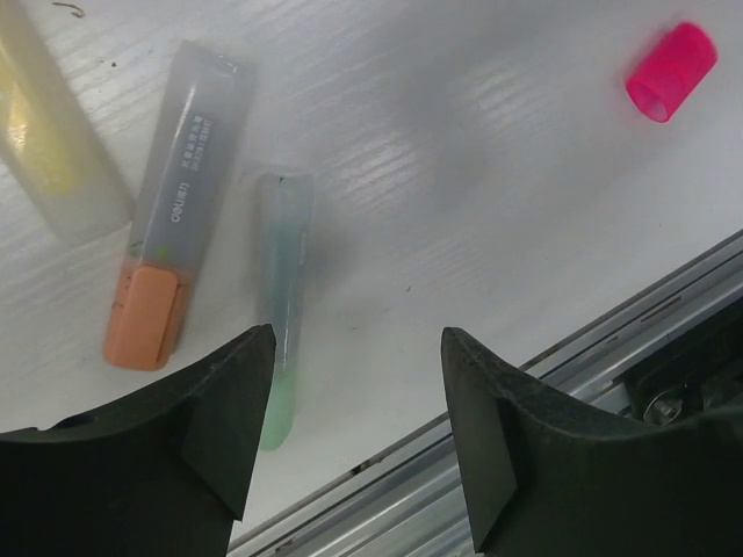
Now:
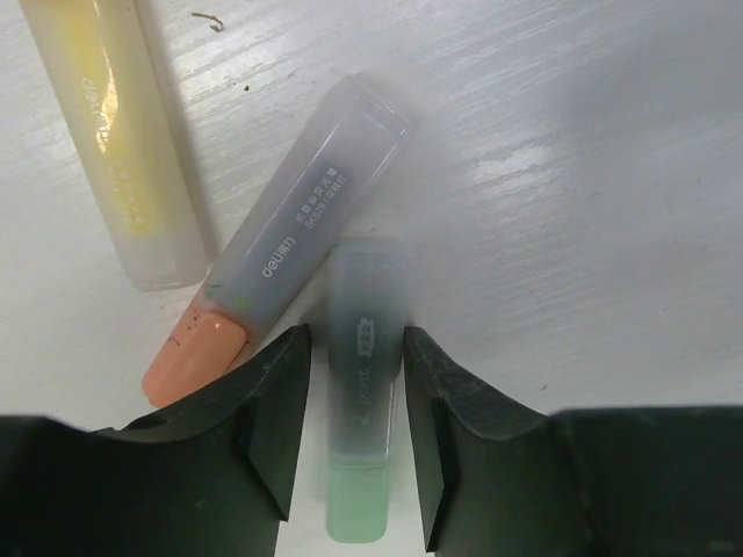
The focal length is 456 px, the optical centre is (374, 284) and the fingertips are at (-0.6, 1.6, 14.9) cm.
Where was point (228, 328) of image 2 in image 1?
[159, 277]
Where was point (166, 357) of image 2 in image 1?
[115, 322]
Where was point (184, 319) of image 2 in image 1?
[120, 282]
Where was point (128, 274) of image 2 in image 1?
[54, 230]
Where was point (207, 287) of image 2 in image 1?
[130, 246]
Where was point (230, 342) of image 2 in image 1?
[165, 289]
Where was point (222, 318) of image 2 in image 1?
[151, 269]
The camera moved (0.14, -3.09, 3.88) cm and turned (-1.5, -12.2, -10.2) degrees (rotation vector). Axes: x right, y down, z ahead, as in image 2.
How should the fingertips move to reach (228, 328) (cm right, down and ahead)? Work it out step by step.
Same point in image 1: (159, 277)
Lens distortion: small
Without the rotation = (159, 277) rotated by (1.5, 12.2, 10.2) degrees = (273, 239)
Parallax in y = 239 − 328 = -89 px
Pixels from centre = 239 − 284 = -45 px
Depth = (focal length × move down − pixels from centre × move ahead) / parallax = (456 × (-3.09) − (-45) × 3.88) / (-89) = (-1409.04 − (-174.6)) / (-89) = -1234.44 / (-89) = 13.9 cm
Right of the camera = (x − centre x) × depth / focal length = (228 − 374) × 13.9 / 456 = -4.5 cm
Down from the camera = (y − centre y) × depth / focal length = (328 − 284) × 13.9 / 456 = 1.3 cm
From the fingertips = (right, down, depth) − fingertips = (-4.5, 1.3, 13.9) − (-0.6, 1.6, 14.9) = (-3.9, -0.3, -1.0) cm
Between the fingers? maybe
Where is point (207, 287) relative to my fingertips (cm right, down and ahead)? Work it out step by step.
Same point in image 1: (130, 246)
Lens distortion: small
Without the rotation = (130, 246) rotated by (1.5, 12.2, 10.2) degrees = (253, 206)
Parallax in y = 206 − 287 = -81 px
Pixels from centre = 206 − 284 = -78 px
Depth = (focal length × move down − pixels from centre × move ahead) / parallax = (456 × (-3.09) − (-78) × 3.88) / (-81) = (-1409.04 − (-302.64)) / (-81) = -1106.4 / (-81) = 13.7 cm
Right of the camera = (x − centre x) × depth / focal length = (207 − 374) × 13.7 / 456 = -5.0 cm
Down from the camera = (y − centre y) × depth / focal length = (287 − 284) × 13.7 / 456 = 0.1 cm
From the fingertips = (right, down, depth) − fingertips = (-5.0, 0.1, 13.7) − (-0.6, 1.6, 14.9) = (-4.4, -1.5, -1.2) cm
Between the fingers? no
